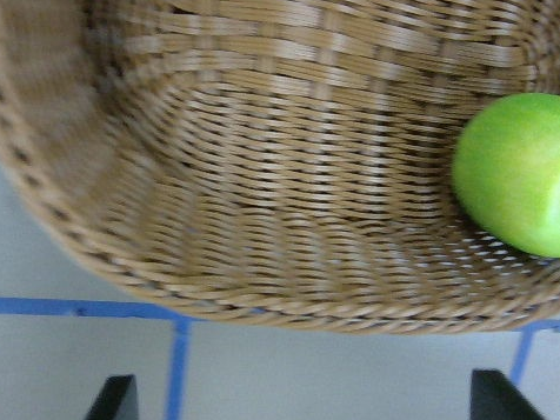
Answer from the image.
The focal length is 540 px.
How far is the green apple from where the fingertips are?
[1] 7.5 centimetres
[2] 16.8 centimetres
[3] 5.0 centimetres
[4] 11.2 centimetres
[2] 16.8 centimetres
